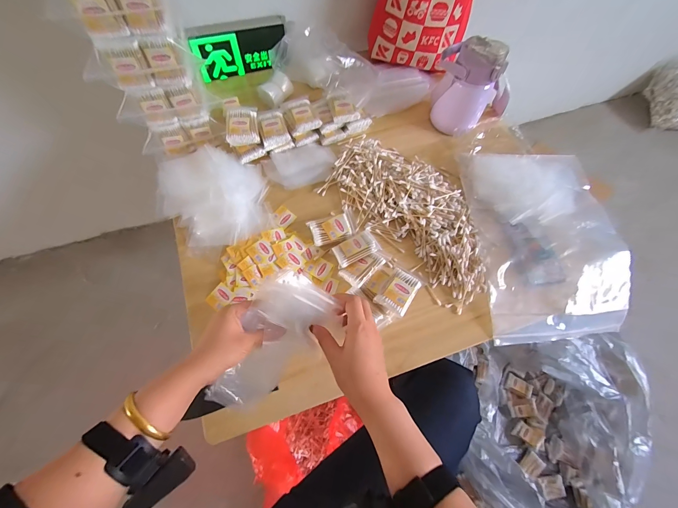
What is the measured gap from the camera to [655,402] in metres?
1.374

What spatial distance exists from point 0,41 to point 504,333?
1273 mm

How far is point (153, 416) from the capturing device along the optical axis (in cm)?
31.5

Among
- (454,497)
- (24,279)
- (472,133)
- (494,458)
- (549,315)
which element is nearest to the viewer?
(454,497)

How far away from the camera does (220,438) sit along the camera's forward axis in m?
0.446

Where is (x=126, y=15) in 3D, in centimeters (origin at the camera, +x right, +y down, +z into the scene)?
(-30.8, -34.6, 43.0)

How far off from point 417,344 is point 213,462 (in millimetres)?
763

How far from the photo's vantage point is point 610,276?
0.554 metres

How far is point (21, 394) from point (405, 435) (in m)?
1.235

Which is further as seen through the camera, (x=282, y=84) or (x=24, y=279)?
(x=24, y=279)

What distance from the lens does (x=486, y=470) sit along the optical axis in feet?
2.375

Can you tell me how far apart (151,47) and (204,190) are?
0.231 metres

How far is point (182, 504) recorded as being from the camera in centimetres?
79.4

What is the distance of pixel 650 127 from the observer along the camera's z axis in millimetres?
1457

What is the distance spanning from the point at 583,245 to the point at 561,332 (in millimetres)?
169

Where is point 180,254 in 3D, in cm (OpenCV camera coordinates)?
(-29.9, 0.0, 56.1)

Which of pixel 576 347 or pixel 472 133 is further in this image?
pixel 576 347

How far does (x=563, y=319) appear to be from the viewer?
21.09 inches

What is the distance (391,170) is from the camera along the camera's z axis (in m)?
0.609

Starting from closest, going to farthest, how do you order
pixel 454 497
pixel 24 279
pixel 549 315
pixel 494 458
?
pixel 454 497, pixel 549 315, pixel 494 458, pixel 24 279

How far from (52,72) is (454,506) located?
1.288m

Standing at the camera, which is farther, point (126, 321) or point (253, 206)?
point (126, 321)

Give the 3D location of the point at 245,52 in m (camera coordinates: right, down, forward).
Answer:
(-0.221, -0.475, 0.701)
